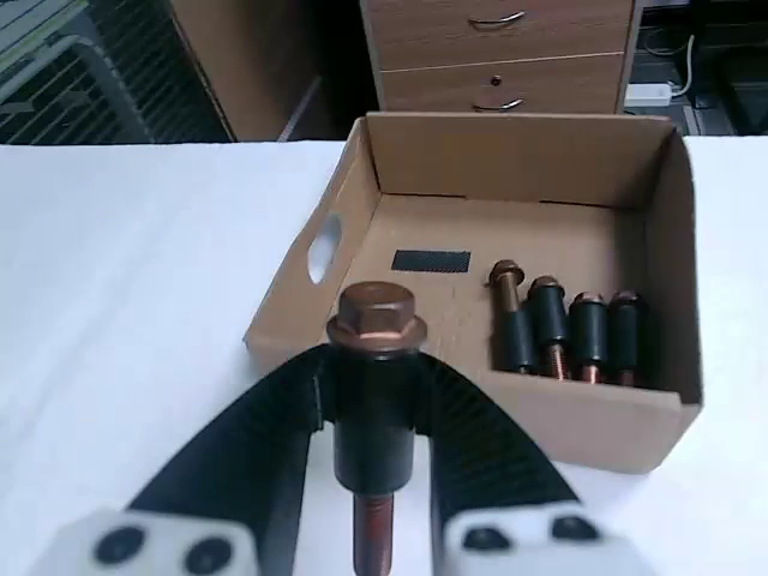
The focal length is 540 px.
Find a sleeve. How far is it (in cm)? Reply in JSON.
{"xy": [373, 419], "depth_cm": 12.2}
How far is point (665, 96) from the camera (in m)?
1.51
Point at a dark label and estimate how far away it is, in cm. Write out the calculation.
Position in the image: (432, 259)
Edge pixels: (393, 261), (468, 261)
Span in the image = 468 - 393 = 75 px
Real span ≈ 5.0 cm
Depth = focal length · real span / span in the image = 540 · 5.0 / 75 = 36.0 cm
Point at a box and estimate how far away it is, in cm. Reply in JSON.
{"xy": [599, 426], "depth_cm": 22.2}
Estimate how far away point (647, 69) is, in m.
1.61
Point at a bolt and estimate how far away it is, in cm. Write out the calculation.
Position in the image: (376, 316)
Edge pixels: (338, 304), (427, 334)
Span in the image = √((427 - 338)² + (334 - 304)²) = 94 px
Real span ≈ 2.1 cm
Depth = focal length · real span / span in the image = 540 · 2.1 / 94 = 12.1 cm
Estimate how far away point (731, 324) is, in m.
0.29
